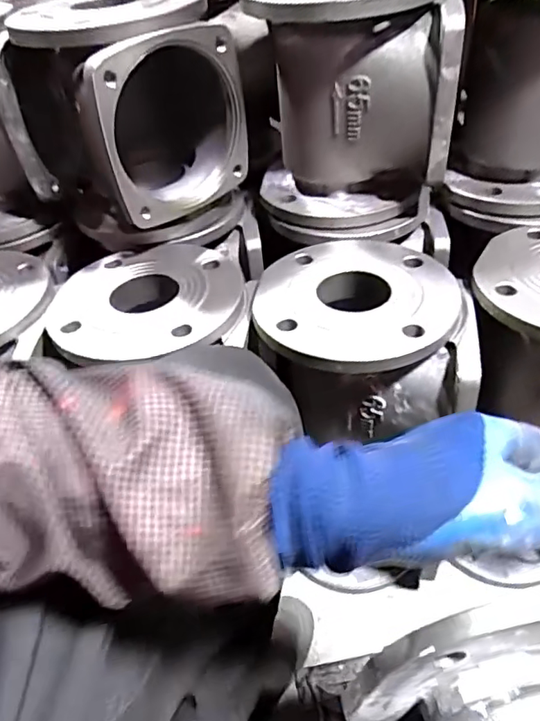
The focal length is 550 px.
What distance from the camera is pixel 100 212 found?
61.4cm

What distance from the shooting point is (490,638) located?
285 mm

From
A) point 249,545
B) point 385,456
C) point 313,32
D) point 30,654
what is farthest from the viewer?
point 313,32

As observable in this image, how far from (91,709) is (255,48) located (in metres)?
0.65

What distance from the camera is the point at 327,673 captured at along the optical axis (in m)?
0.43

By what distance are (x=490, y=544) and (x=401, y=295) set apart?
28.6 cm

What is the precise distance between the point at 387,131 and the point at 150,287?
271 millimetres

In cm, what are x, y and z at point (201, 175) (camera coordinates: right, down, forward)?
(-7.1, -18.9, 57.5)

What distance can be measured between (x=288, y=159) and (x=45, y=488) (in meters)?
0.52

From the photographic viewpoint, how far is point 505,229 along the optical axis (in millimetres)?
536

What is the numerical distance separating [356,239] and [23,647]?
0.44 meters

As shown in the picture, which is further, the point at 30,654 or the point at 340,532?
the point at 30,654

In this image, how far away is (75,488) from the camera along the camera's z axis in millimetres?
237

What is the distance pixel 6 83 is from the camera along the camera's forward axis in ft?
1.66

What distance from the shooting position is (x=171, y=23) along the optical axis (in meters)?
0.47

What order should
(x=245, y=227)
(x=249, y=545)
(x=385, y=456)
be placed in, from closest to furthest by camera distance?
1. (x=249, y=545)
2. (x=385, y=456)
3. (x=245, y=227)

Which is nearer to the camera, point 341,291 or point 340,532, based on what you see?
point 340,532

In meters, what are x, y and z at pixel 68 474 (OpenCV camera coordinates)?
(-0.087, 0.049, 0.237)

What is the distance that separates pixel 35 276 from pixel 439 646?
49.4 centimetres

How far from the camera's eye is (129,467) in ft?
0.76

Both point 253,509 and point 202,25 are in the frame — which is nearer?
point 253,509

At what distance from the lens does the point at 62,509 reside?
0.774 ft

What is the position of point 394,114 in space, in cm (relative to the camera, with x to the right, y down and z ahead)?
(11.6, -23.0, 52.5)
